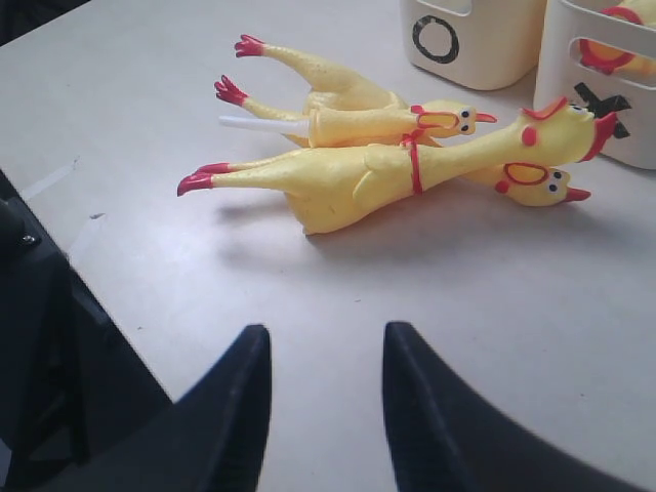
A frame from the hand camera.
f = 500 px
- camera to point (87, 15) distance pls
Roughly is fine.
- 84 centimeters
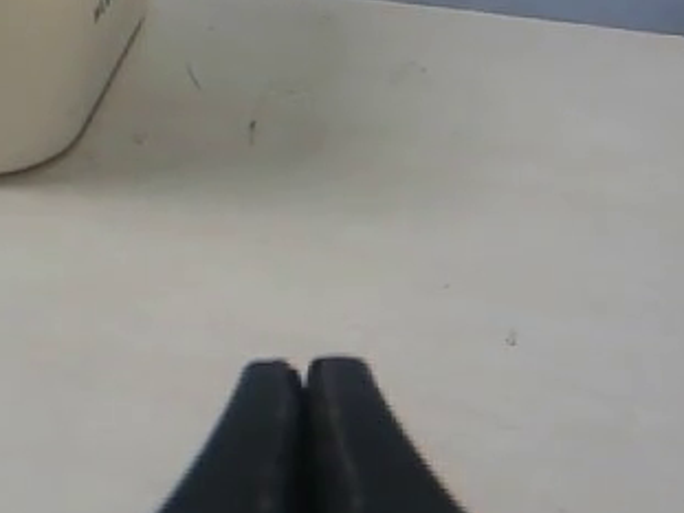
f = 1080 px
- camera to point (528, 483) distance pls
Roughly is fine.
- 37 centimeters
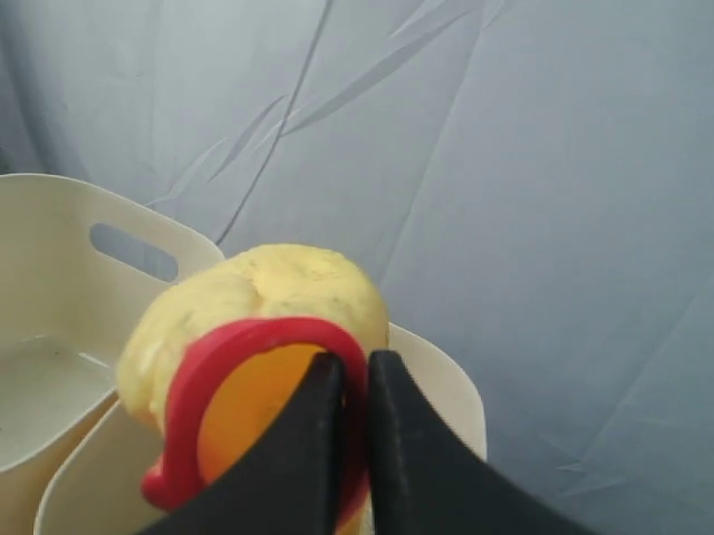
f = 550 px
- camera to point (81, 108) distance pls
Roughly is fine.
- 61 centimeters
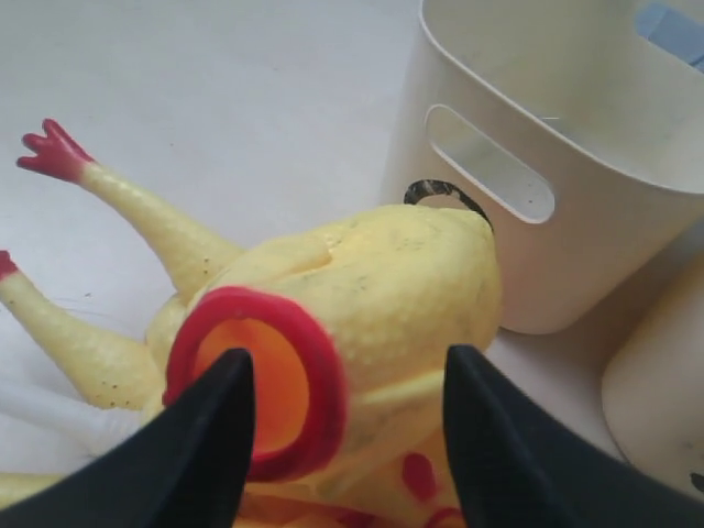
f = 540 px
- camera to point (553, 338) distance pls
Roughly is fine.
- 34 centimeters
